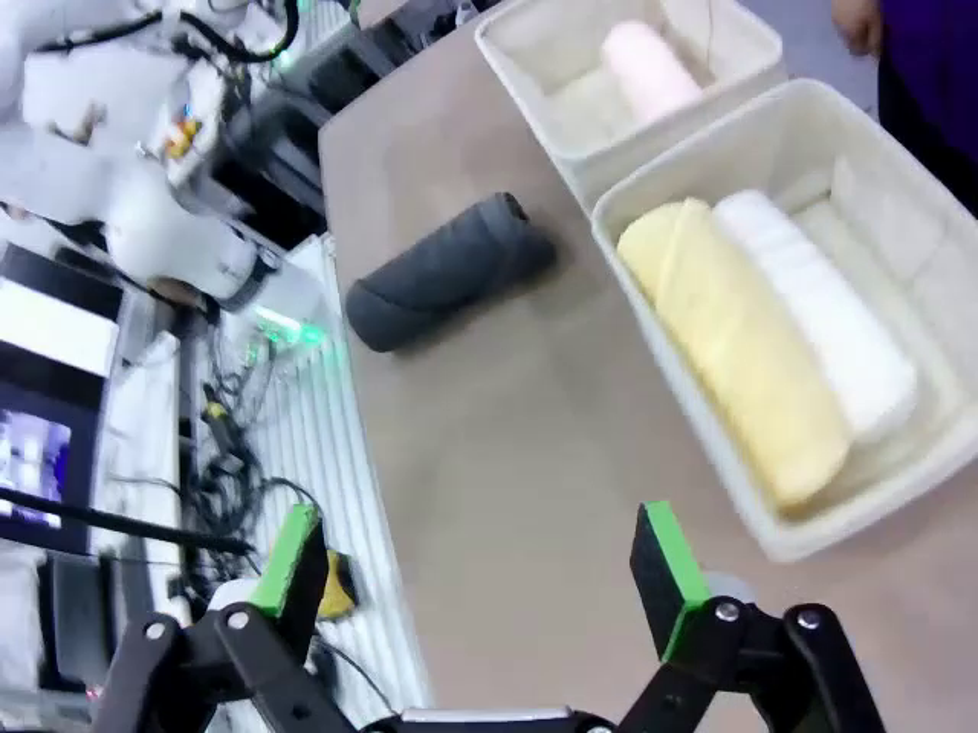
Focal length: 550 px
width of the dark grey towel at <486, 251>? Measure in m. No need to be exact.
About 0.08 metres across.
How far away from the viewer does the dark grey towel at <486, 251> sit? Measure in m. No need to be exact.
Its depth is about 0.51 metres.
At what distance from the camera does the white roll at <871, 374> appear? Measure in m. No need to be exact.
Roughly 0.29 metres from the viewpoint.
